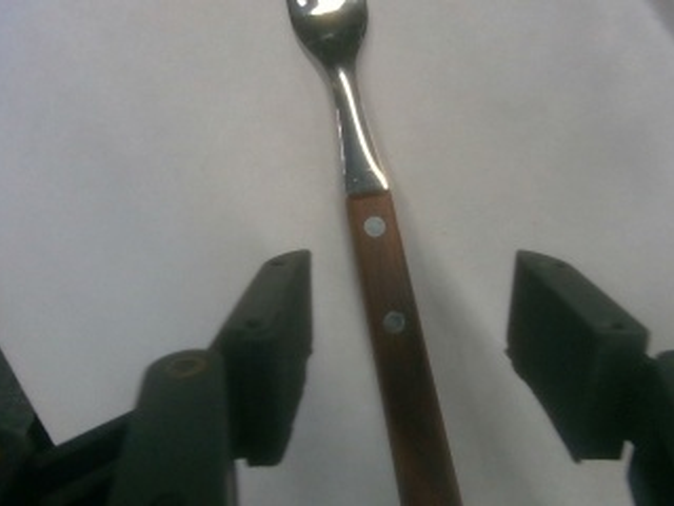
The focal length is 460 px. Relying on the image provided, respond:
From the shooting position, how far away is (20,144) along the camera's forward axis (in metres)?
0.148

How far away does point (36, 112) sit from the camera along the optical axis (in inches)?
5.85

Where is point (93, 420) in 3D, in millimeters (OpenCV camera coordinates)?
(-71, 49, 138)

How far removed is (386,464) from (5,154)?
14.9cm

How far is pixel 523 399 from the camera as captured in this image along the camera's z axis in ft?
0.427

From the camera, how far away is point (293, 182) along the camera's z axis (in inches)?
5.53

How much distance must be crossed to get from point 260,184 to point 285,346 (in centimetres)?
7.4

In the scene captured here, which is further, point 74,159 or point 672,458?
point 74,159

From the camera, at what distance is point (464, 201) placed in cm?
13.6

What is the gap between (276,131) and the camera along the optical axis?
0.467 ft

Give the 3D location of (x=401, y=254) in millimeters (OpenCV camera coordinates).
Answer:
(18, 0, 127)

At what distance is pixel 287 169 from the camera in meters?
0.141

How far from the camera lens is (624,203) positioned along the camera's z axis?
5.22 inches

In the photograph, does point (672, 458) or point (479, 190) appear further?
point (479, 190)

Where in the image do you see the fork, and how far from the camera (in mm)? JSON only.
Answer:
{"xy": [378, 254], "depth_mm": 127}

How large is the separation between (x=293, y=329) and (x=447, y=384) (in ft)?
0.214

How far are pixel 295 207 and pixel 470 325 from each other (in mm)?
63
